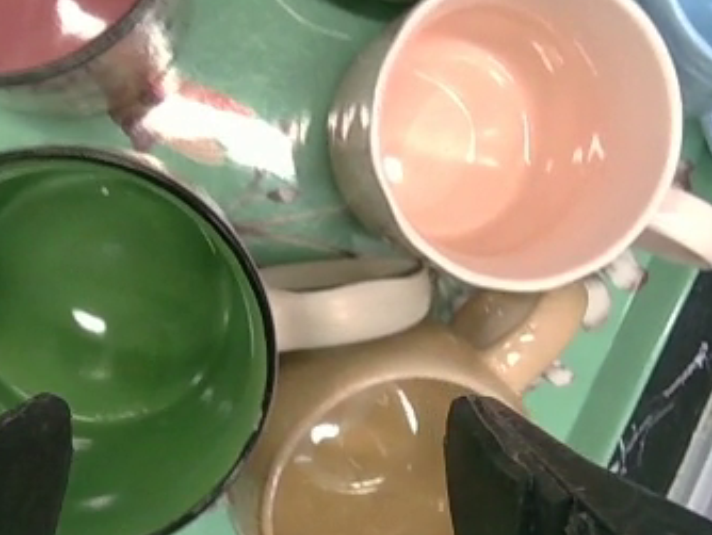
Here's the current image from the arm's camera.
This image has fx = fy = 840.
**What's the range from the camera to point (327, 501)? Use a full sentence.**
Point (327, 501) is at a depth of 0.308 meters.

**Depth order question: does point (450, 435) come after point (273, 214) going away from the camera?**
no

**Checking: how far is point (303, 482) from my camera right now? Use a full sentence.**
The estimated depth of point (303, 482) from the camera is 0.306 meters.

**Which is nearest the camera out of point (192, 339) and point (696, 307)? Use a full sentence.**
Between point (192, 339) and point (696, 307), the lens is nearest to point (192, 339).

**From where this photo was taken, how far away is point (704, 318)? Use a full sentence.**
The distance between the lens and point (704, 318) is 0.354 meters.

**Let me check the distance from point (696, 307) to point (450, 435). Use a full sentence.**
Point (450, 435) lies at a distance from point (696, 307) of about 0.241 meters.

**Judging from the image, how far is point (192, 339) from point (327, 501)? Use a full sentence.**
Going straight from point (192, 339) to point (327, 501) covers 0.078 meters.

